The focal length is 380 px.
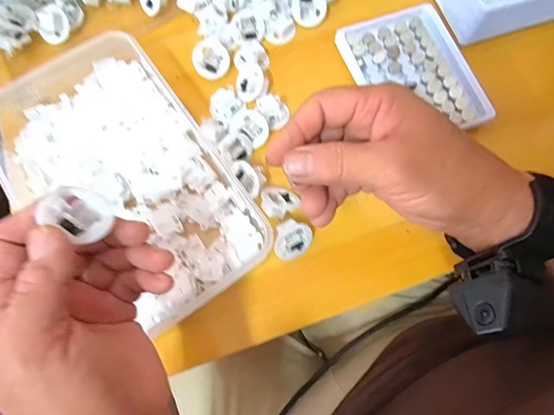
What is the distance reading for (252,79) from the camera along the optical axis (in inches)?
13.64

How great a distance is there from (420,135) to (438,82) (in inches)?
6.98

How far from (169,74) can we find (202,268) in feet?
0.63

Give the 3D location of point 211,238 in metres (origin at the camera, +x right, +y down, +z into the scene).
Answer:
(-0.053, 0.025, 0.312)

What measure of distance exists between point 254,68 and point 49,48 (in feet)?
0.67

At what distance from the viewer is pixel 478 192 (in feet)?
0.64

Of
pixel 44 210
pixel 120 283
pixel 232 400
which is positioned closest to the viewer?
pixel 44 210

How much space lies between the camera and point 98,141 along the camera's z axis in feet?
1.06

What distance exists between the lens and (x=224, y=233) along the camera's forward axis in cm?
30.7

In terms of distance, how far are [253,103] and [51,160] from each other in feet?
0.58

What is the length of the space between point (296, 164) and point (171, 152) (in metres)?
0.15

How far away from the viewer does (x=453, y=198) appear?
0.641 ft

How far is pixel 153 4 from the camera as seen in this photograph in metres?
0.37

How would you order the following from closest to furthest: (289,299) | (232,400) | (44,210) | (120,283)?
(44,210) → (120,283) → (289,299) → (232,400)

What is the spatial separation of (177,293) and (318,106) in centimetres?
17.6

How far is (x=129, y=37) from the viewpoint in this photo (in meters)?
0.32

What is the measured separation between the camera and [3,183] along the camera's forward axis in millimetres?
286

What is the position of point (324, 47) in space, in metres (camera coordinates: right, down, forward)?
(0.047, -0.161, 0.386)

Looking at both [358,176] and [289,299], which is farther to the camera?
[289,299]

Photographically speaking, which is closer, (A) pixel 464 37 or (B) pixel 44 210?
(B) pixel 44 210

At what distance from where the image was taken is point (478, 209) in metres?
0.20

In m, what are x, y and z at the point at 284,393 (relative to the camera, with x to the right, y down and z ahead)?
(0.007, 0.171, 0.353)

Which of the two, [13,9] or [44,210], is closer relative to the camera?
[44,210]
